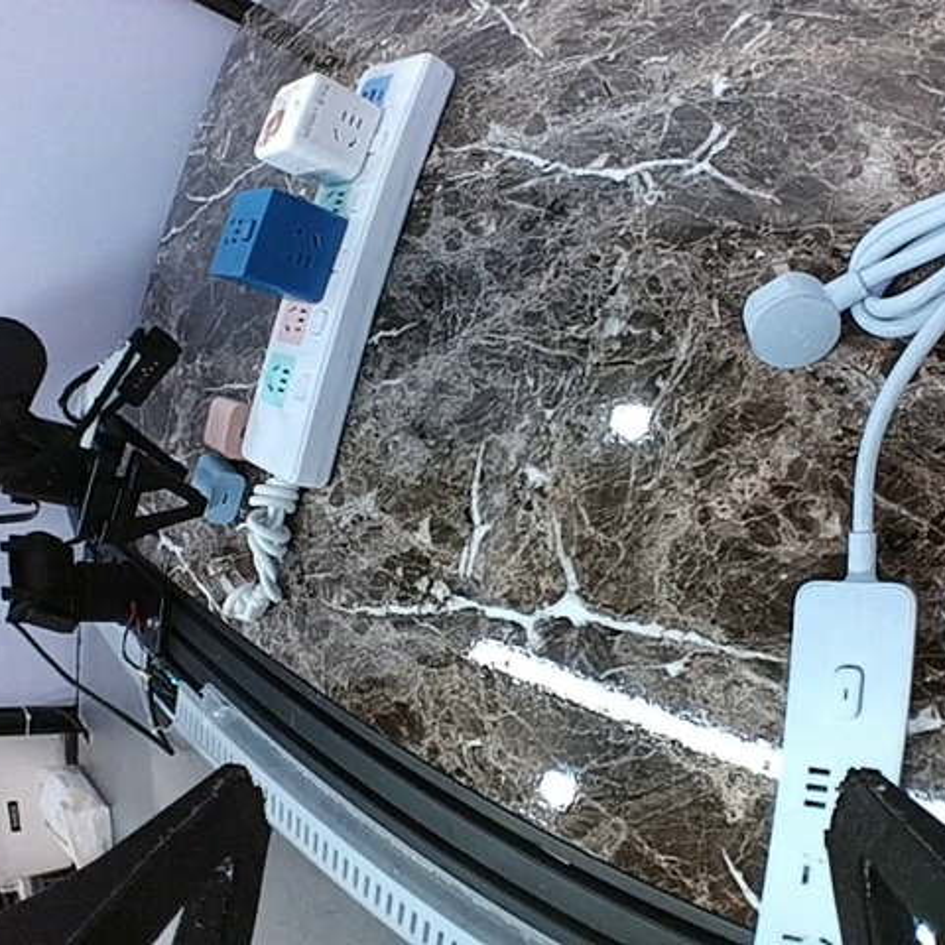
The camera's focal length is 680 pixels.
If someone looks at this photo as it is, which side, left or right, should they search for the plug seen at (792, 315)? Answer in JSON.
Answer: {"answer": "right"}
In a horizontally flipped copy of this photo, is the plug to the right or left of the white cube adapter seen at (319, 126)? Answer in JSON.
Answer: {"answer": "left"}
Going by the picture, should the white power strip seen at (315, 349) be shifted right or left to make it less off-centre? Answer in JSON.
Answer: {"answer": "right"}
Would the plug lead if the white cube adapter and the plug got reeled in toward the camera together? Answer in JSON.
Answer: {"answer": "yes"}
From the camera's own point of view, is the white power strip toward its left or right? Answer in JSON.
Answer: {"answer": "left"}
In a camera frame with z pointing forward, is the z-offset from the white power strip to the plug negative or positive? Answer in JSON.
Answer: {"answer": "negative"}
